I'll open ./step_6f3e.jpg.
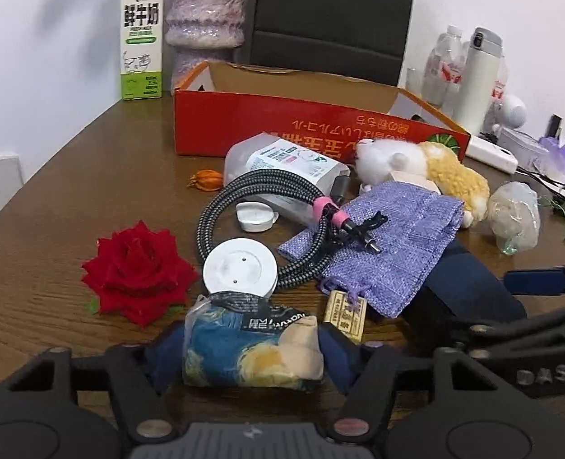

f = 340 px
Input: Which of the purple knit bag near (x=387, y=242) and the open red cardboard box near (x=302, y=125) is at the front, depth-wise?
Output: The purple knit bag.
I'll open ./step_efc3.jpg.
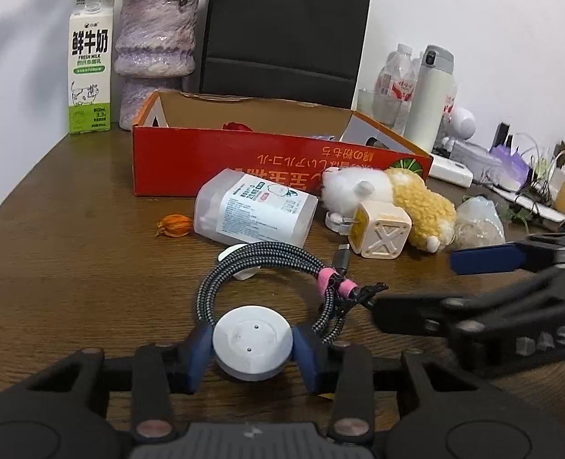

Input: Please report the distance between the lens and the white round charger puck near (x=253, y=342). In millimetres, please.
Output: About 158 mm.
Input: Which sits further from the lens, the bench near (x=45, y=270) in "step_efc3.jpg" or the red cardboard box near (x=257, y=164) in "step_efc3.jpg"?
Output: The red cardboard box.
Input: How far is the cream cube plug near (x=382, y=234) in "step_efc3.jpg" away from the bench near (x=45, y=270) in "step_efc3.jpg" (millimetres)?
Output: About 267 mm.
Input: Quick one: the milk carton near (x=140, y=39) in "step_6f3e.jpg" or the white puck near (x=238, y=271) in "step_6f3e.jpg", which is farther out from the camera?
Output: The milk carton.
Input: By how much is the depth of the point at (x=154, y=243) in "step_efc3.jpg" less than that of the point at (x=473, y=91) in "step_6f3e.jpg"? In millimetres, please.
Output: 259 mm.
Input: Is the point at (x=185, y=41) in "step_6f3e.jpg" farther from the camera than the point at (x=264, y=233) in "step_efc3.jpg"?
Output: Yes.
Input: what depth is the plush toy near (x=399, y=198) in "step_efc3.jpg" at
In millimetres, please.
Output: About 309 mm.
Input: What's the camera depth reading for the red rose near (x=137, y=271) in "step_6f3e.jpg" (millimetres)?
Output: About 157 mm.
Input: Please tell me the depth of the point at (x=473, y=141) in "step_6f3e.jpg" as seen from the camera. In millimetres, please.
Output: About 506 mm.
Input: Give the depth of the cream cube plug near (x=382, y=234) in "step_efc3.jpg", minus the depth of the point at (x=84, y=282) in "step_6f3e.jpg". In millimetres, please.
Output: 112 mm.
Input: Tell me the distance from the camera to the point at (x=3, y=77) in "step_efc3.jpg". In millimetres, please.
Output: About 448 mm.
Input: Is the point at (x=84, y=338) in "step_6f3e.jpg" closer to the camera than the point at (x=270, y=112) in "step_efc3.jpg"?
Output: Yes.
